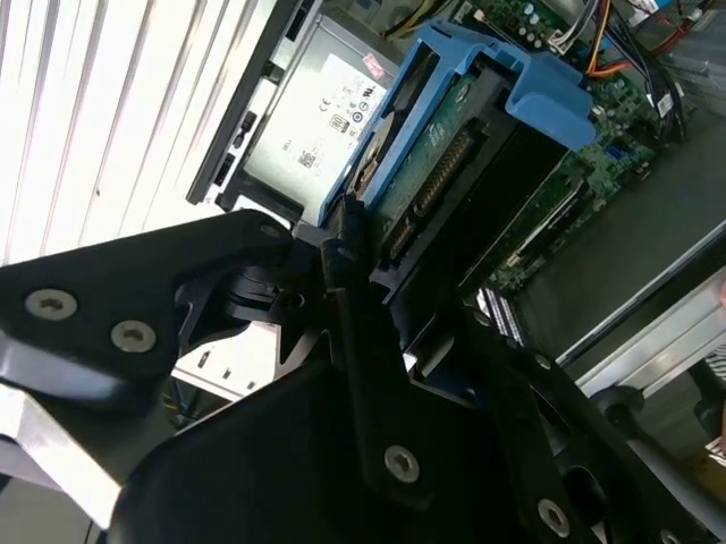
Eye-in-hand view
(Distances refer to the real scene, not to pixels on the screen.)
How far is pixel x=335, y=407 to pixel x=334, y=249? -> 5.0 centimeters
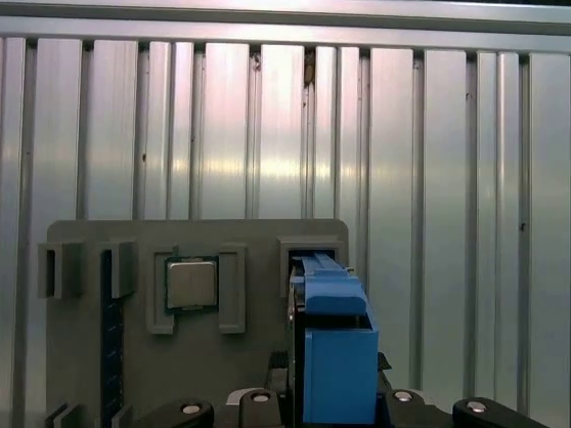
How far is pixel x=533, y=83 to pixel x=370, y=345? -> 27.5 centimeters
